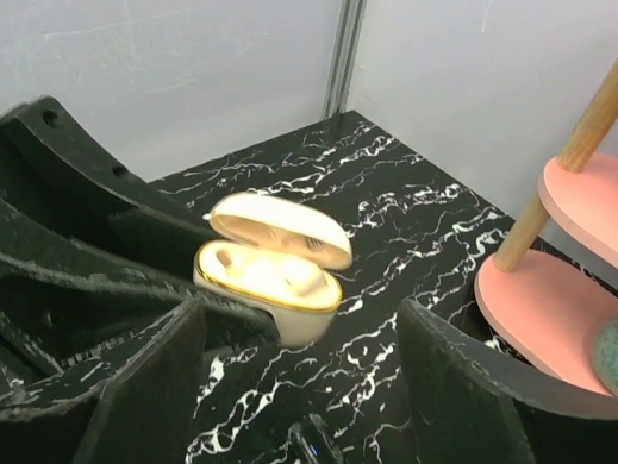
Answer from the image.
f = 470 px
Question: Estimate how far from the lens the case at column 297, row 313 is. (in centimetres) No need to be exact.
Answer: 16

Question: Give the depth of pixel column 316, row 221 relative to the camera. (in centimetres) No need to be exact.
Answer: 17

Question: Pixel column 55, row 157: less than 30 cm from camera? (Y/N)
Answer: Y

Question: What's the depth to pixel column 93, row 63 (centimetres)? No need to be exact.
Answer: 58

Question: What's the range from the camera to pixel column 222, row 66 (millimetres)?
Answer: 713

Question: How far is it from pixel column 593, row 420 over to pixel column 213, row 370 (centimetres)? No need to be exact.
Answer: 48

